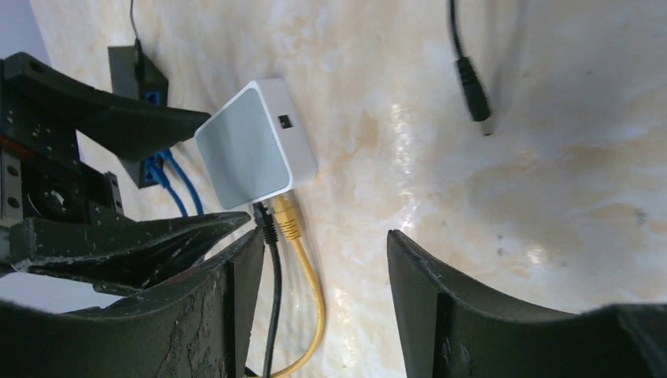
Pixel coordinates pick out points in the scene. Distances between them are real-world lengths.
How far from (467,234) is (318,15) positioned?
0.138 m

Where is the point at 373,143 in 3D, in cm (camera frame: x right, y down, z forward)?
(2.1, -2.6, 18.4)

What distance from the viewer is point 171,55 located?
30.1 cm

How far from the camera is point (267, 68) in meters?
0.223

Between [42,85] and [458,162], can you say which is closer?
[458,162]

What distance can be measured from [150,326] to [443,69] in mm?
142

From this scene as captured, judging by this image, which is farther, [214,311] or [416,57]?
[416,57]

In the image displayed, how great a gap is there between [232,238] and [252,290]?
210mm

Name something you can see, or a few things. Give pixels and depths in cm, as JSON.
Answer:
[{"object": "separate black box", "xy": [130, 71], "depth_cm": 31.1}]

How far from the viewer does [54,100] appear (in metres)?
0.207

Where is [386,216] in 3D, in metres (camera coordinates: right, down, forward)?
(0.030, 0.014, 0.193)

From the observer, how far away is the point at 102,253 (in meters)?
0.169

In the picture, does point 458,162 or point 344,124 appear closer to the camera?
point 458,162

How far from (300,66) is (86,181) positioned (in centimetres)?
17.0

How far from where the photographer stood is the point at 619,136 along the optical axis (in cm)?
11.5

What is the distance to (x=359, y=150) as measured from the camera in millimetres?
192

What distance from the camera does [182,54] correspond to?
11.36 inches

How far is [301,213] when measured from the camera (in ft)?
0.799
